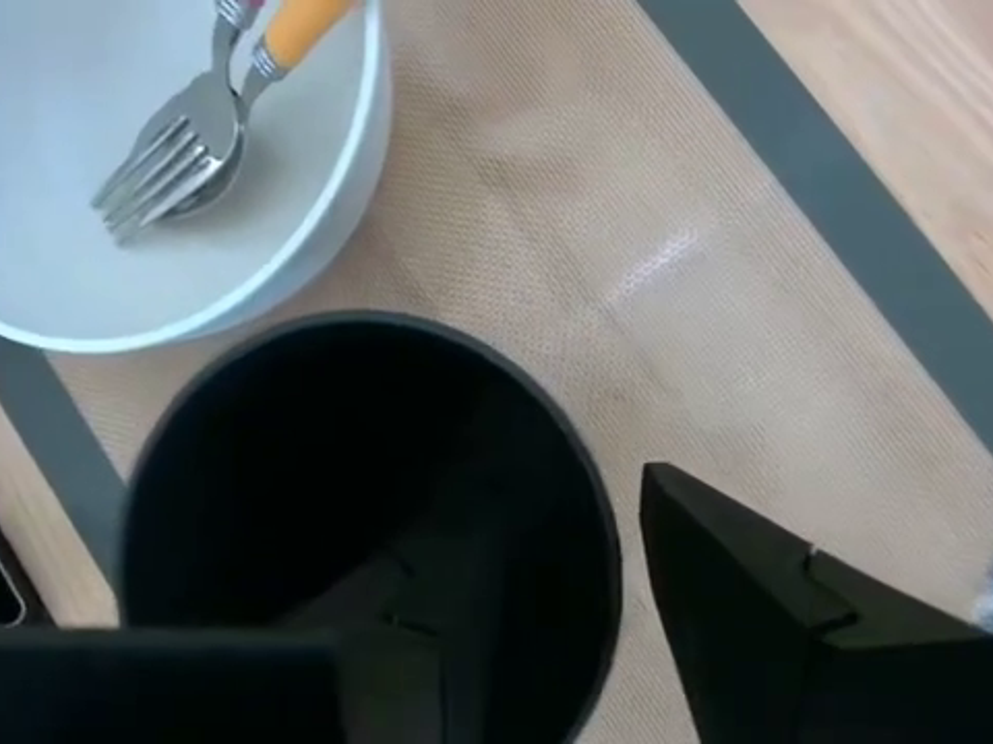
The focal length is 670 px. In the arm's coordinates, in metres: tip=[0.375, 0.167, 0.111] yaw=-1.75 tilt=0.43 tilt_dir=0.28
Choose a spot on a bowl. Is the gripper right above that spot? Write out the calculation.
Bowl: at (3, 91)
Going straight down, the gripper lands at: (605, 440)
Gap right in the picture ≈ -0.183 m
Gap up in the picture ≈ 0.109 m
Picture right, in the arm's axes = (cos(yaw), sin(yaw)) = (cos(-1.75), sin(-1.75)) = (-0.178, -0.984)
Picture up, in the arm's axes = (-sin(yaw), cos(yaw)) = (0.984, -0.178)
Move = gap right · picture right + gap up · picture up = -0.183 · (-0.178, -0.984) + 0.109 · (0.984, -0.178) = (0.140, 0.161) m
Target = tip + move = (0.375, 0.167) + (0.140, 0.161) = (0.515, 0.328) m
Length of the move = √(0.140² + 0.161²) = 0.213 m
Lined up (within 0.02 m)? 0.213 ≥ 0.02, so no
